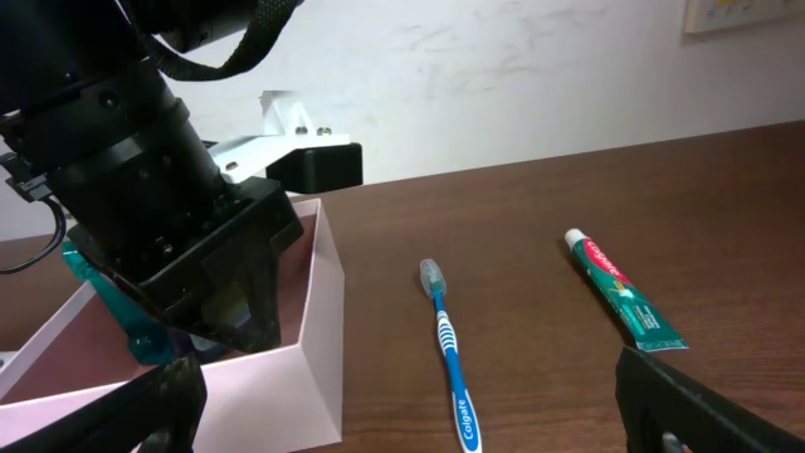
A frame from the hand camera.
With a barrier placed midway between the toothpaste tube at x=655, y=335 and the blue toothbrush at x=434, y=283, which side of it in the image, left or right, would the arm reach to grab the blue toothbrush at x=434, y=283? left
If the arms must not cross, with one working from the image's left and the other from its right, which object goes to the right arm, the blue toothbrush at x=434, y=283 or the toothpaste tube at x=655, y=335? the toothpaste tube
